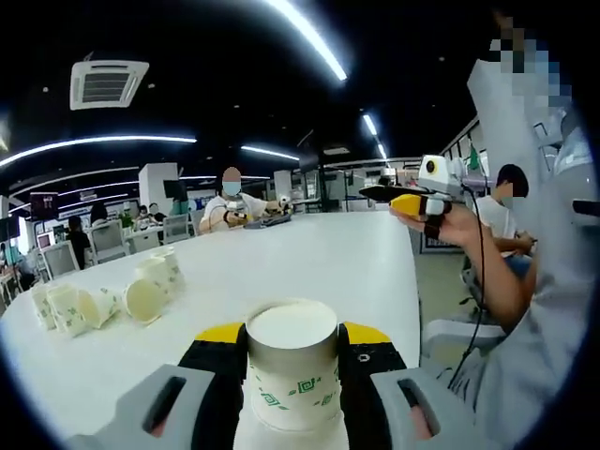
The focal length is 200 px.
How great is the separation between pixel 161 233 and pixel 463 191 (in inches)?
126.49

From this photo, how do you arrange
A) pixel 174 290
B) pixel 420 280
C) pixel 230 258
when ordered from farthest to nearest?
pixel 420 280 → pixel 230 258 → pixel 174 290

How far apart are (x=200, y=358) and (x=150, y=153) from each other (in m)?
5.440

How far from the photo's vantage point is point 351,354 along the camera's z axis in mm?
72

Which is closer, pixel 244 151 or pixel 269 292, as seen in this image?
pixel 269 292

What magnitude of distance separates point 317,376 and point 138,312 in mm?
296

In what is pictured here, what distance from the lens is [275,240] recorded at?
0.803m

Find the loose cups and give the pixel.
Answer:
[103, 298]

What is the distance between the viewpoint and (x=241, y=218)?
1377mm

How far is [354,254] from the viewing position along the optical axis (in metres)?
0.523

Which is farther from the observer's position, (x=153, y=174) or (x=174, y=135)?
(x=153, y=174)

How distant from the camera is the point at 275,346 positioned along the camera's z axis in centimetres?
8.4

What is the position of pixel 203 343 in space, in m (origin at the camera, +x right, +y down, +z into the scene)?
(-0.045, 0.052, 0.078)

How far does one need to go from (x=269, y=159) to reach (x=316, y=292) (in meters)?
5.711

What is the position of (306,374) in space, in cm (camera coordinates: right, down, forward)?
(0.4, 7.2, 8.5)

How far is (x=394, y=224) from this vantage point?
2.957 ft

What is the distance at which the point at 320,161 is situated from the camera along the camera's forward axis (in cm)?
170.9

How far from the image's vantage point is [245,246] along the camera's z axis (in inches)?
29.55

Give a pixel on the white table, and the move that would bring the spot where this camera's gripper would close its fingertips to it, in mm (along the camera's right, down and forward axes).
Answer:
[309,257], offset (36, 8, 417)
